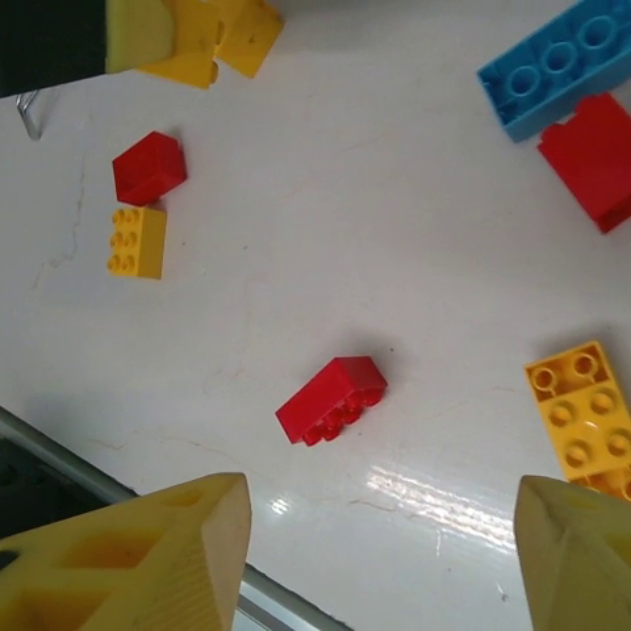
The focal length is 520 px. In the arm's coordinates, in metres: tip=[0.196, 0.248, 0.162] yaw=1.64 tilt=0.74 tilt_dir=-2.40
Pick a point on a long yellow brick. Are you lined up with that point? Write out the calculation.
Long yellow brick: at (596, 423)
Going straight down, the gripper lands at: (544, 426)
Gap right in the image ~ 0.019 m
Gap up in the image ~ 0.002 m
Image right, in the arm's axes = (cos(yaw), sin(yaw)) = (cos(1.64), sin(1.64)) = (-0.069, 0.998)
Image up, in the arm's axes = (-sin(yaw), cos(yaw)) = (-0.998, -0.069)
Move = gap right * image right + gap up * image up = 0.019 * (-0.069, 0.998) + 0.002 * (-0.998, -0.069) = (-0.003, 0.019) m
Goal = tip + move = (0.196, 0.248) + (-0.003, 0.019) = (0.193, 0.267) m
Length of the move = sqrt((-0.003)**2 + 0.019**2) = 0.019 m
Lined up (within 0.02 m)? 0.019 < 0.02, so yes
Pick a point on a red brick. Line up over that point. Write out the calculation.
Red brick: at (333, 398)
Going straight down, the gripper lands at: (544, 426)
Gap right in the image ~ -0.096 m
Gap up in the image ~ 0.009 m
Image right, in the arm's axes = (cos(yaw), sin(yaw)) = (cos(1.64), sin(1.64)) = (-0.069, 0.998)
Image up, in the arm's axes = (-sin(yaw), cos(yaw)) = (-0.998, -0.069)
Move = gap right * image right + gap up * image up = -0.096 * (-0.069, 0.998) + 0.009 * (-0.998, -0.069) = (-0.002, -0.096) m
Goal = tip + move = (0.196, 0.248) + (-0.002, -0.096) = (0.194, 0.152) m
Length of the move = sqrt((-0.002)**2 + (-0.096)**2) = 0.096 m
Lined up before moving (within 0.02 m)? 0.096 >= 0.02, so no
